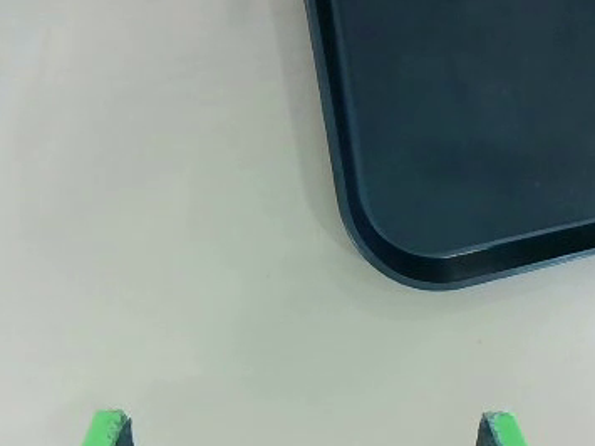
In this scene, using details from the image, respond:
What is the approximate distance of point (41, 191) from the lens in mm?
275

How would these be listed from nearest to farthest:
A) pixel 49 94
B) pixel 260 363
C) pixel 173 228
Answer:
pixel 49 94 < pixel 173 228 < pixel 260 363

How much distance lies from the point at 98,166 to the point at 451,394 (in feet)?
0.776

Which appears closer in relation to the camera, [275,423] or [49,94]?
[49,94]

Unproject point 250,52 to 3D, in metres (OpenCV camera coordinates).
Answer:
(-0.022, -0.080, 0.277)

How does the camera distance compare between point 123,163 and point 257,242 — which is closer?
point 123,163

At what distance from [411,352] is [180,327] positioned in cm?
12.9

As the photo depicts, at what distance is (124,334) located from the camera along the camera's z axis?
0.983ft

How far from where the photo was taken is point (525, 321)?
1.108 feet

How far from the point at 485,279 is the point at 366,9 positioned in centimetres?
15.1

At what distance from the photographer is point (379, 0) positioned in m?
0.276

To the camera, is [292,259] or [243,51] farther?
[292,259]

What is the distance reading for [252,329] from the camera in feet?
1.018

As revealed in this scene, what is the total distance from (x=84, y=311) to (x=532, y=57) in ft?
0.875

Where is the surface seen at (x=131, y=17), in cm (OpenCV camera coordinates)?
(-7.6, -9.6, 26.3)

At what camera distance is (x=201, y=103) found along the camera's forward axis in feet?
0.913

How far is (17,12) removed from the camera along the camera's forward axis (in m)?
0.253

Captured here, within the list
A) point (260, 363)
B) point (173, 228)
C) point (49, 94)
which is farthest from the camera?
point (260, 363)

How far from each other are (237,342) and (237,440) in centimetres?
6.2

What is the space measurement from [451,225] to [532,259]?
5.1 cm

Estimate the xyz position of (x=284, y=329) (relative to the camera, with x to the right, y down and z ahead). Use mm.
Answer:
(-7, 56, 313)

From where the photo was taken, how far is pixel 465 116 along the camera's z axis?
0.298m

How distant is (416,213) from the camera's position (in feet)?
1.004
